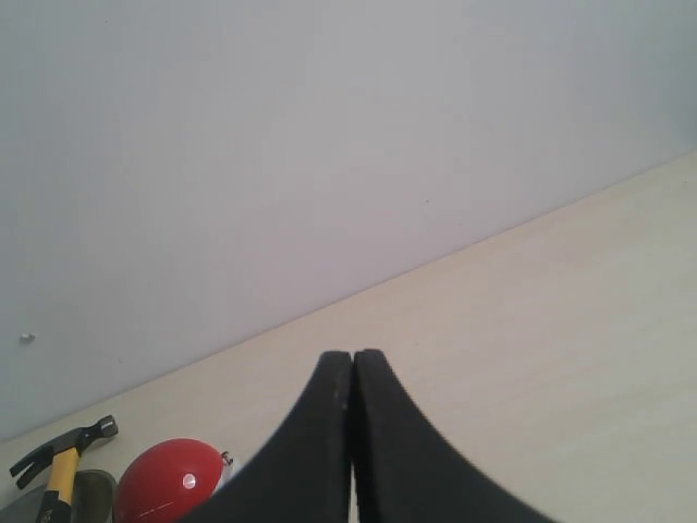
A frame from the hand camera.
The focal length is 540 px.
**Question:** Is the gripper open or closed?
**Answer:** The gripper is closed.

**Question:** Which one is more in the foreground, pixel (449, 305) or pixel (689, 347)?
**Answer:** pixel (689, 347)

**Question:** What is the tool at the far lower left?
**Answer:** It is a hammer.

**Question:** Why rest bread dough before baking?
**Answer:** Resting lets the yeast make gas so the dough rises.

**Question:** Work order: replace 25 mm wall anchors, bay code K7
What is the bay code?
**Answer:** The bay code is K7.

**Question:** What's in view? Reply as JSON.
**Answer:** ["hammer", "shiny red rounded object", "grey container", "white object", "black gripper fingers", "pale tabletop", "light grey wall"]

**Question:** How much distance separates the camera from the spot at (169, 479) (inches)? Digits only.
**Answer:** 16.3

